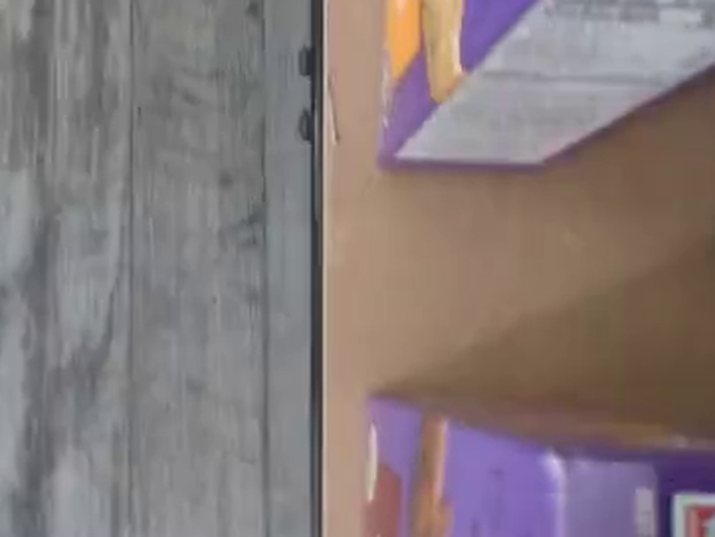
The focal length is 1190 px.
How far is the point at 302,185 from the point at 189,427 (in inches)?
3.71

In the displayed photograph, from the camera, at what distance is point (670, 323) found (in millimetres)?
363

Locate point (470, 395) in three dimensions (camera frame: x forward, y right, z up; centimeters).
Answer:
(35.6, 3.3, -3.8)

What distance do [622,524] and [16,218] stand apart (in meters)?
0.30

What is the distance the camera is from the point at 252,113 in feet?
1.39

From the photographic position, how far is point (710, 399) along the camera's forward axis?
1.191 feet

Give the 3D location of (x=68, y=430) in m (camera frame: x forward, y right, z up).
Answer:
(0.410, -0.100, -0.056)

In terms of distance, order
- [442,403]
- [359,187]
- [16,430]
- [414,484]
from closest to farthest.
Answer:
[414,484]
[442,403]
[359,187]
[16,430]

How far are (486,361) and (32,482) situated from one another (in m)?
0.16

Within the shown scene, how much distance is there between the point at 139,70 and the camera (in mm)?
421

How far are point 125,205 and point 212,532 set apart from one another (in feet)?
0.39

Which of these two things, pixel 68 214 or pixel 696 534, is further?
pixel 68 214

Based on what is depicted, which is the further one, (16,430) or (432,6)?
(16,430)

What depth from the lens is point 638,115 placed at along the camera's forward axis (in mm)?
366

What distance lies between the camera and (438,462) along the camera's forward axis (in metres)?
0.23

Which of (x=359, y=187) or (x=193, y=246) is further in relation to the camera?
(x=193, y=246)

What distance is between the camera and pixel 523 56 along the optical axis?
0.22m

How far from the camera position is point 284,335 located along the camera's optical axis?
1.380ft

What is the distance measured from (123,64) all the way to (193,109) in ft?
0.10

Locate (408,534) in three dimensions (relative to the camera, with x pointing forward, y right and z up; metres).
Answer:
(0.257, 0.011, -0.057)

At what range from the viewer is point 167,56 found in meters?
0.42

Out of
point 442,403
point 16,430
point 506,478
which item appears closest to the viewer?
point 506,478

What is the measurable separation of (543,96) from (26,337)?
22.9cm
